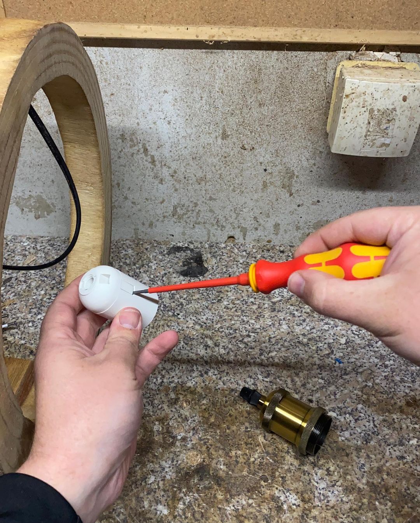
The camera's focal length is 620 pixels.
To grasp the white plastic lamp holder, the gripper must open about 1.4 inches.
Of the two, the knurled brass ring at (309, 429) and the screwdriver at (282, 270), the farther is the knurled brass ring.
The bigger of the two, the screwdriver at (282, 270) or the white plastic lamp holder, is the screwdriver.
Along the camera's viewing axis, the white plastic lamp holder is 17.9 inches out.
